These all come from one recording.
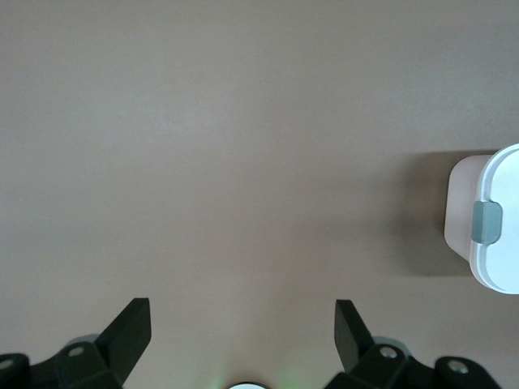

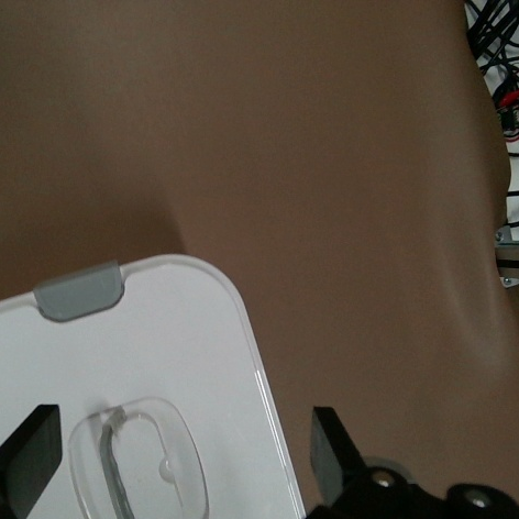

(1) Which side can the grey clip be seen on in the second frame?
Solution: left
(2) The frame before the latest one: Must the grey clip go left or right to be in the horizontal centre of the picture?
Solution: left
